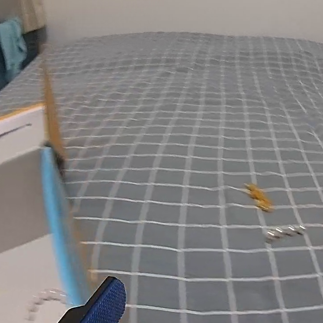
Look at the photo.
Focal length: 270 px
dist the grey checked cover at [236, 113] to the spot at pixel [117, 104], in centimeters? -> It comes to 29.1 centimeters.
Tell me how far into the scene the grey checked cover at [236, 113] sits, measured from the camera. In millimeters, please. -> I'd say 583 millimeters.
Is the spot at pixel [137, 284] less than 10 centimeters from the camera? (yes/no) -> No.
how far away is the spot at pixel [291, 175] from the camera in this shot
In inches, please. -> Somewhere near 15.3 inches.
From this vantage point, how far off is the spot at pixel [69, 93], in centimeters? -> It's roughly 77.0 centimeters from the lens.
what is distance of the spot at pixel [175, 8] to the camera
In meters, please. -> The camera is 1.037 meters from the spot at pixel [175, 8].
